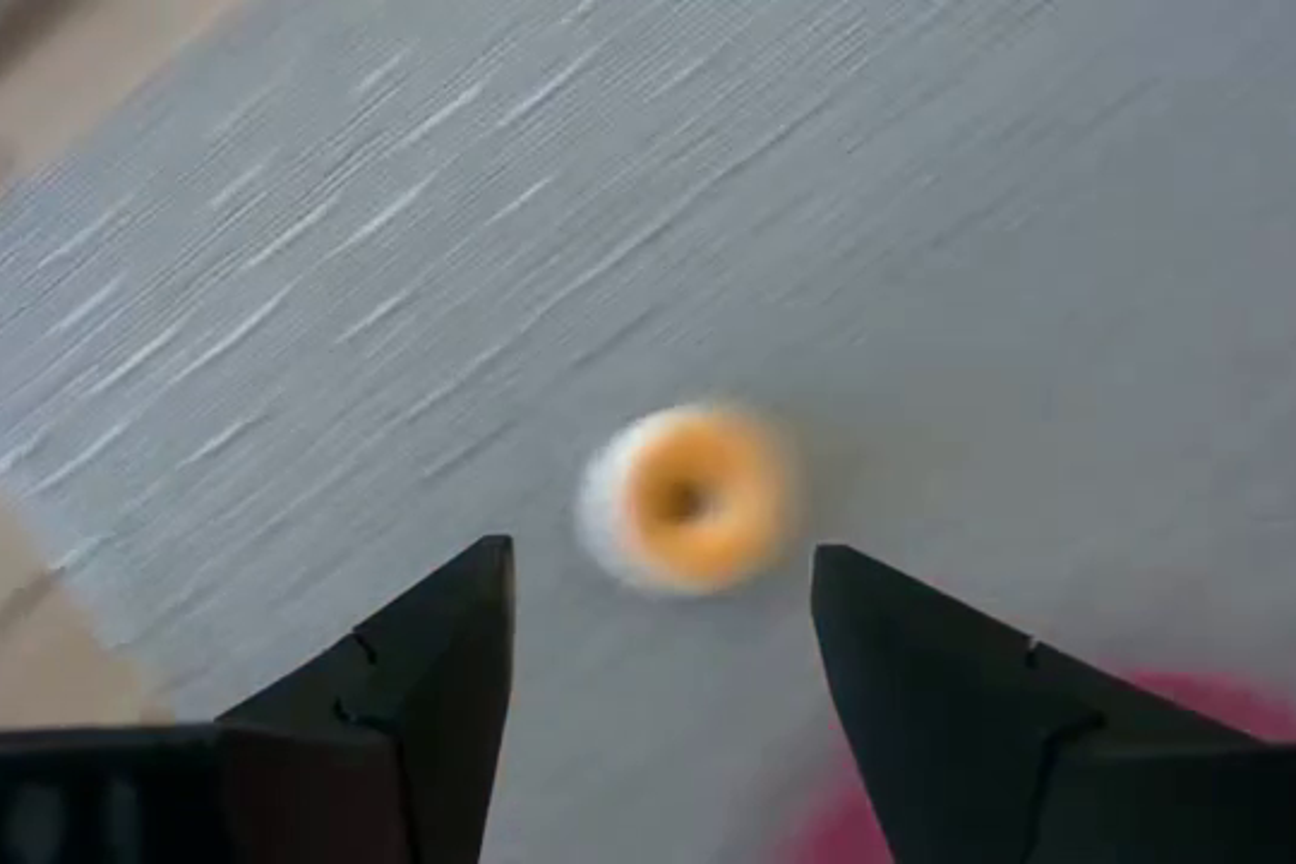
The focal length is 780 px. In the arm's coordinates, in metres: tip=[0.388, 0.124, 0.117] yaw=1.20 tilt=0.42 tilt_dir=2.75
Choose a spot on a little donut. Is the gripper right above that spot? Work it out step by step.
Little donut: at (685, 488)
Where the gripper would land: (636, 531)
Error right in the image: about 0.014 m
Error up in the image: about 0.013 m
Image right, in the arm's axes = (cos(yaw), sin(yaw)) = (cos(1.20), sin(1.20)) = (0.362, 0.932)
Image up, in the arm's axes = (-sin(yaw), cos(yaw)) = (-0.932, 0.362)
Move = error right * image right + error up * image up = 0.014 * (0.362, 0.932) + 0.013 * (-0.932, 0.362) = (-0.007, 0.018) m
Target = tip + move = (0.388, 0.124) + (-0.007, 0.018) = (0.381, 0.142) m
Length of the move = sqrt((-0.007)^2 + 0.018^2) = 0.019 m
Lined up (within 0.02 m)? 0.019 < 0.02, so yes
